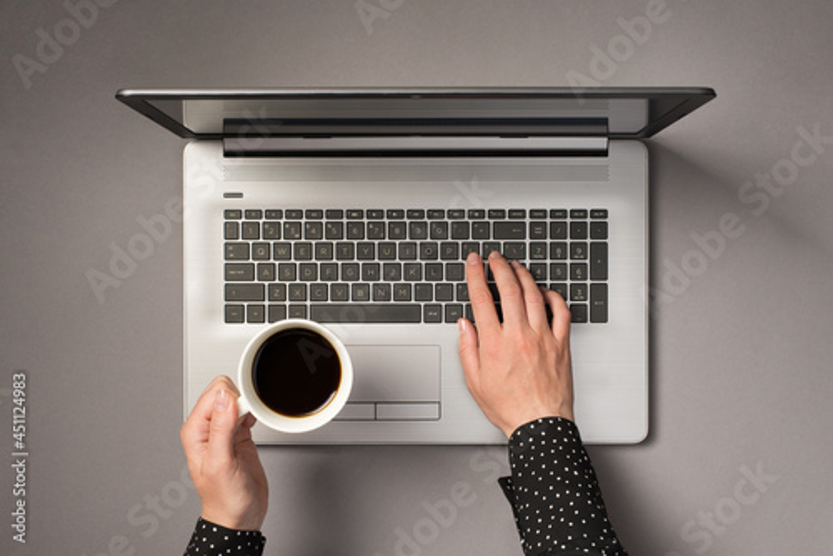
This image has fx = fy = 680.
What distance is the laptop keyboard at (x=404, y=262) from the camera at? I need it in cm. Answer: 58.6 centimeters
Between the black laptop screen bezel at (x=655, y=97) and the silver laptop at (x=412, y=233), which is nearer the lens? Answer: The black laptop screen bezel
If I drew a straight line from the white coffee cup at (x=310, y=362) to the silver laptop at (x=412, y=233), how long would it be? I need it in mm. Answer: 139 millimeters
